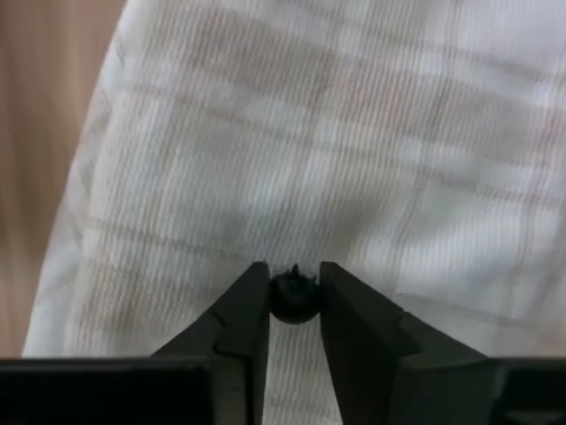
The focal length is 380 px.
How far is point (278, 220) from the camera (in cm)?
10.7
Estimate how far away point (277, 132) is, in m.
0.107
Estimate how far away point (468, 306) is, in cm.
10.9
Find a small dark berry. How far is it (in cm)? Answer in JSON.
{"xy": [295, 299], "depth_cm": 9.7}
